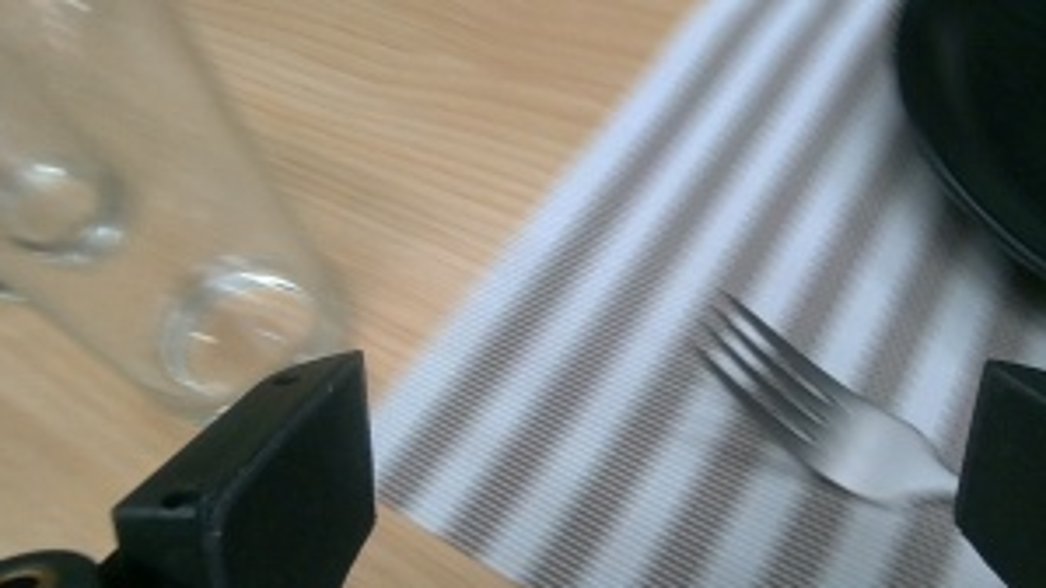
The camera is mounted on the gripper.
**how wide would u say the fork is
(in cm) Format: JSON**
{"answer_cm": 2.1}

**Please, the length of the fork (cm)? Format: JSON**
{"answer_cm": 6.8}

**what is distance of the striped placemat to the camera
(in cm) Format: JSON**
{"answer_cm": 19.0}

